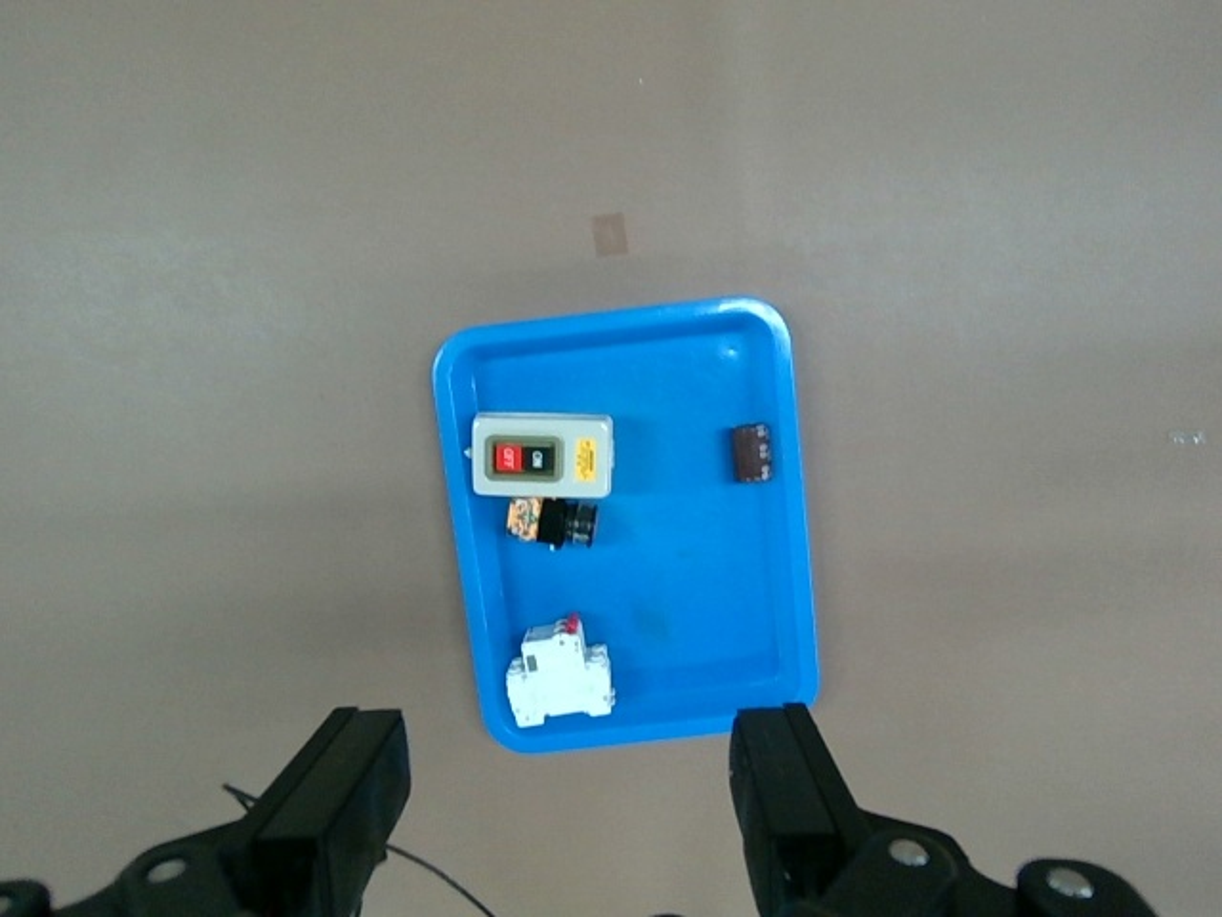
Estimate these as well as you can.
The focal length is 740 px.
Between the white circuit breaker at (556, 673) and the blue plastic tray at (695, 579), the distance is 13.1 cm.
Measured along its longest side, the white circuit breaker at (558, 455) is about 10.1 cm.
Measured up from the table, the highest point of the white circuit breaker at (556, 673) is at 4.0 cm.
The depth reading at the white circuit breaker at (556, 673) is 56.2 cm.
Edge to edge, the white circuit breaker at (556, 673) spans 7.8 cm.
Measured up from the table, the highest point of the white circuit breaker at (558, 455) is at 5.6 cm.
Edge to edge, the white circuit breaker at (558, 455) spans 5.8 cm.
